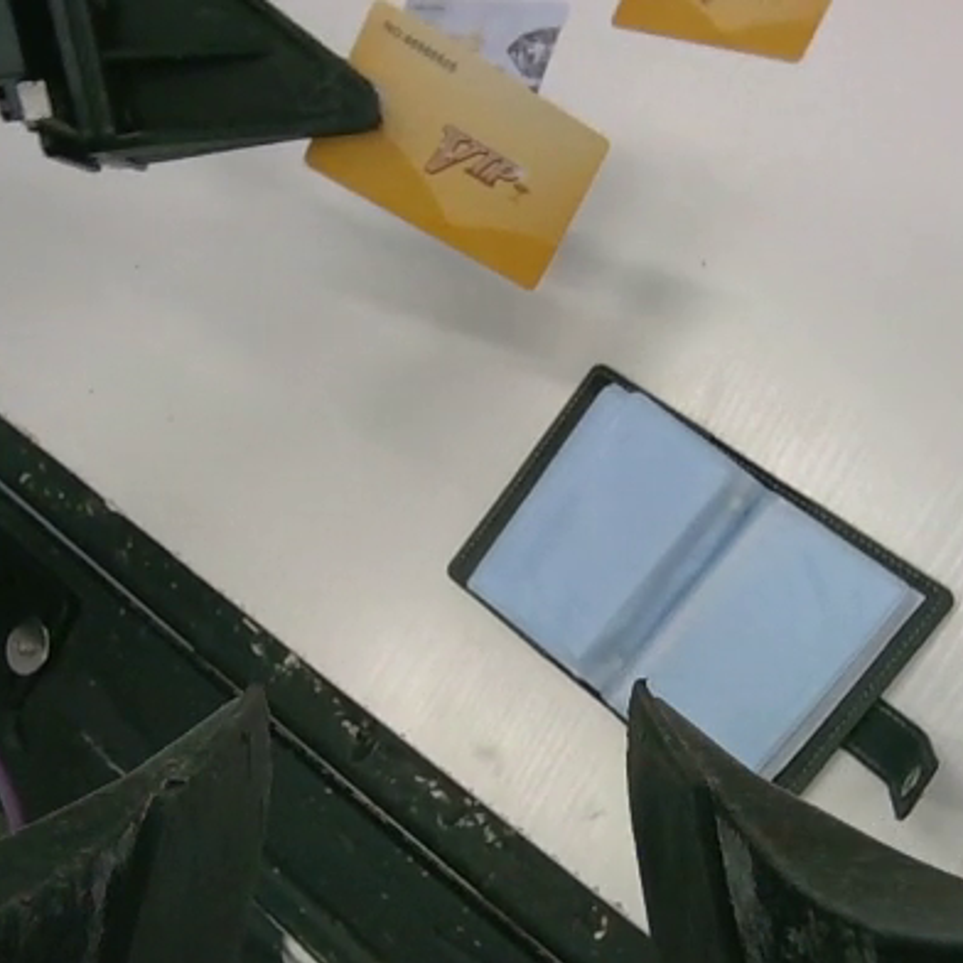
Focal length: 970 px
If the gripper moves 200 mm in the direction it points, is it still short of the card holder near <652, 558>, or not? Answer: nope
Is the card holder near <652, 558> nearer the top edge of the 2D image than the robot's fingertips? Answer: yep
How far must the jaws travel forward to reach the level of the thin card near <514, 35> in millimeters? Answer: 377
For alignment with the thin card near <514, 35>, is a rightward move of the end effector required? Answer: yep
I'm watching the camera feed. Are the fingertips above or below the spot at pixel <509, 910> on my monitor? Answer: above
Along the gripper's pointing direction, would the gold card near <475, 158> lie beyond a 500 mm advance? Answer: nope
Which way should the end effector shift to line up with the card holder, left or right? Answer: right
